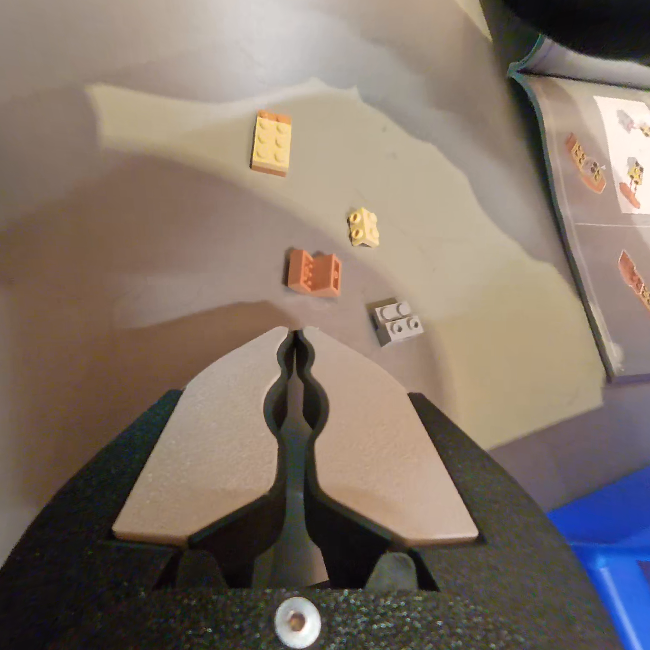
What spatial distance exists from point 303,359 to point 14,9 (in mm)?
201

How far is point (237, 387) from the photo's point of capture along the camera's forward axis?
9.4 centimetres

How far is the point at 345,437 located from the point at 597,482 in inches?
6.17

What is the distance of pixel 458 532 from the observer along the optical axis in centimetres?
6.4

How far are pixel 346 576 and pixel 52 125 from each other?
0.209 meters

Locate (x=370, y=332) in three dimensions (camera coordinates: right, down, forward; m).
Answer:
(0.019, 0.005, 0.168)

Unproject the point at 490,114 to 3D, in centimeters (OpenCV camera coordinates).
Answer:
(9.3, -11.8, 24.1)

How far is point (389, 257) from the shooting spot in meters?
0.184

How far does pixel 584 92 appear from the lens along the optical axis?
25.6 cm

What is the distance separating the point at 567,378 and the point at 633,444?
0.043 metres

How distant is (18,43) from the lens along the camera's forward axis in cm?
16.4

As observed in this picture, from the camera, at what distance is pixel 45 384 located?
0.122 metres

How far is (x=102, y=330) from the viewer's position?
0.440ft

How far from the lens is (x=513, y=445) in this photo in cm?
16.9

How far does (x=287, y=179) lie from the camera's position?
0.599ft

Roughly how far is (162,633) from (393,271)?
16.1cm

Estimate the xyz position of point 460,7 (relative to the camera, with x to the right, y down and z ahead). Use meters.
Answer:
(0.083, -0.195, 0.267)

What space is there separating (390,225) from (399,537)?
0.154 metres
